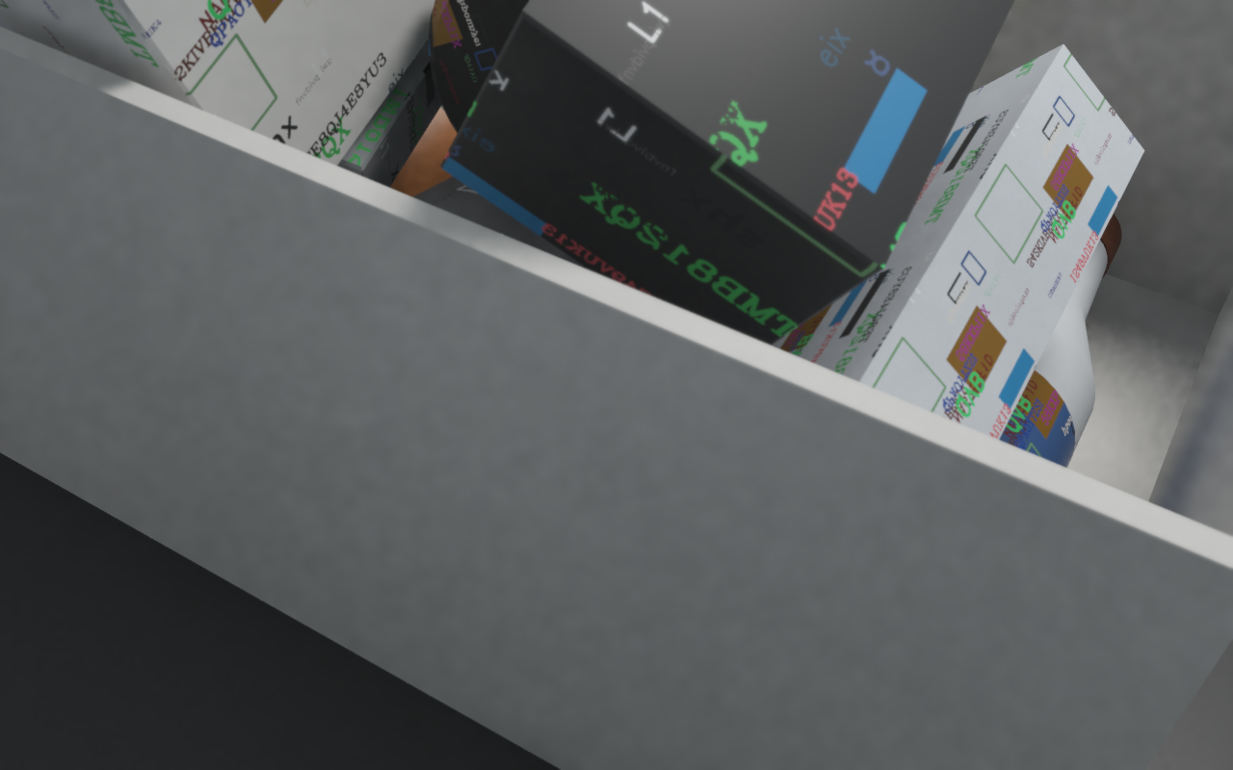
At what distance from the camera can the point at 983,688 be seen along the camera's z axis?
243mm

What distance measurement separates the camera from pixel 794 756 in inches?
11.40

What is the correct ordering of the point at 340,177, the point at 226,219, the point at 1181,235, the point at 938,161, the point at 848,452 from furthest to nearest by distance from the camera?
1. the point at 1181,235
2. the point at 938,161
3. the point at 226,219
4. the point at 340,177
5. the point at 848,452

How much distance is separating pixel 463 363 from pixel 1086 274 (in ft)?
0.874

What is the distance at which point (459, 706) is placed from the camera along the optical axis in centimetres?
36.2

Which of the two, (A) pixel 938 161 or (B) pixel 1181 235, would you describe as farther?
(B) pixel 1181 235

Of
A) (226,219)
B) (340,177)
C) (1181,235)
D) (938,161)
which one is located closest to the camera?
(340,177)

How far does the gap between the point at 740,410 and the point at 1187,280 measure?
334 millimetres

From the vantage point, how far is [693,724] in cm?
30.4

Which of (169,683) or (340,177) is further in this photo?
(169,683)

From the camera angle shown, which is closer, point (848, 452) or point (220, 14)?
point (848, 452)

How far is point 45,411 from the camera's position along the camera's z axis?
1.264ft

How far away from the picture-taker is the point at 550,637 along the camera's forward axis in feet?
1.028

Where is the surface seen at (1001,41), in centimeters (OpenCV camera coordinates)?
(14.1, -12.6, 47.8)

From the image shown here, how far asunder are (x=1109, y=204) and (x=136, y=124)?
0.817ft

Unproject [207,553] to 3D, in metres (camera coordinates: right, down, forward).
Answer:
(-0.122, 0.050, 0.387)

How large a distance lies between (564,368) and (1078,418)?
209 mm

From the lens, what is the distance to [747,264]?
0.862ft

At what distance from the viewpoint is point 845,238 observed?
243mm

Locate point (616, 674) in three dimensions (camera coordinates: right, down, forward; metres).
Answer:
(0.000, 0.068, 0.308)

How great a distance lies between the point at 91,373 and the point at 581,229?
157 mm

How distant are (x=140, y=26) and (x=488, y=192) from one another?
7.9 cm

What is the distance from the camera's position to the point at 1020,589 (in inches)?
8.74
